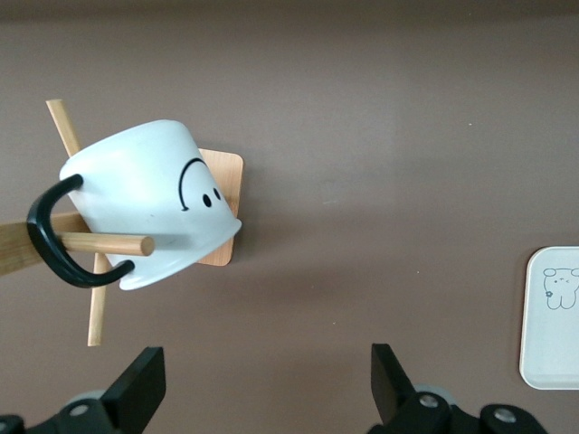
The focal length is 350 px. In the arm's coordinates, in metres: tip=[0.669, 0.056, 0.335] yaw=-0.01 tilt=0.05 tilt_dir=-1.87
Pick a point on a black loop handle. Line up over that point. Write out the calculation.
Black loop handle: pixel (45, 240)
Where the gripper would land: (288, 232)
Gap right in the image ≈ -0.119 m
Gap up in the image ≈ 0.051 m (measured in the arm's xy plane; from this camera angle, the point appears below the landing spot)
Image right, in the arm's axes = (cos(yaw), sin(yaw)) = (cos(-0.01), sin(-0.01)) = (1.000, -0.010)
Image up, in the arm's axes = (-sin(yaw), cos(yaw)) = (0.010, 1.000)
Move = gap right × image right + gap up × image up = -0.119 × (1.000, -0.010) + 0.051 × (0.010, 1.000) = (-0.118, 0.052) m
Target = tip + move = (0.669, 0.056) + (-0.118, 0.052) = (0.551, 0.108) m
Distance to move = √((-0.118)² + 0.052²) = 0.129 m
Already lined up (within 0.02 m)? 0.129 ≥ 0.02, so no
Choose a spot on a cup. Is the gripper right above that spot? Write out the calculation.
Cup: pixel (143, 181)
Where the gripper would land: (288, 232)
Gap right in the image ≈ -0.081 m
Gap up in the image ≈ 0.080 m
Image right, in the arm's axes = (cos(yaw), sin(yaw)) = (cos(-0.01), sin(-0.01)) = (1.000, -0.010)
Image up, in the arm's axes = (-sin(yaw), cos(yaw)) = (0.010, 1.000)
Move = gap right × image right + gap up × image up = -0.081 × (1.000, -0.010) + 0.080 × (0.010, 1.000) = (-0.080, 0.081) m
Target = tip + move = (0.669, 0.056) + (-0.080, 0.081) = (0.589, 0.137) m
Distance to move = √((-0.080)² + 0.081²) = 0.114 m
Lined up (within 0.02 m)? 0.114 ≥ 0.02, so no
